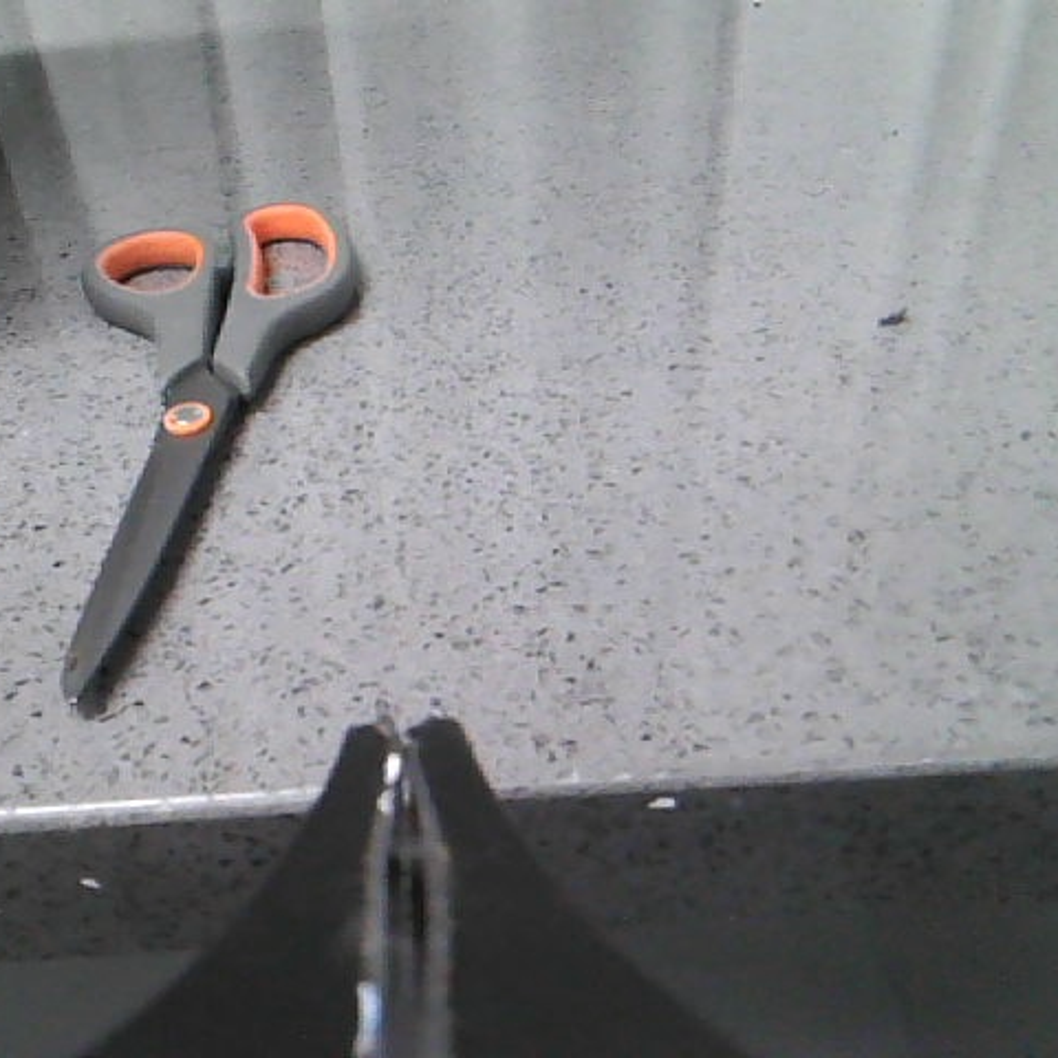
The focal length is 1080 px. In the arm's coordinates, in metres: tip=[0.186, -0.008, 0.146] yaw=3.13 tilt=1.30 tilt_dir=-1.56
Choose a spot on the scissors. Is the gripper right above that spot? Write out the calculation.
Scissors: pixel (210, 375)
Spot straight below the gripper: (442, 1010)
Offset right in the image ≈ -0.048 m
Offset up in the image ≈ 0.155 m
Image right, in the arm's axes = (cos(yaw), sin(yaw)) = (cos(3.13), sin(3.13)) = (-1.000, 0.012)
Image up, in the arm's axes = (-sin(yaw), cos(yaw)) = (-0.012, -1.000)
Move = offset right · image right + offset up · image up = -0.048 · (-1.000, 0.012) + 0.155 · (-0.012, -1.000) = (0.046, -0.156) m
Goal = tip + move = (0.186, -0.008) + (0.046, -0.156) = (0.232, -0.164) m
Length of the move = √(0.046² + (-0.156)²) = 0.163 m
Lined up (within 0.02 m)? 0.163 ≥ 0.02, so no
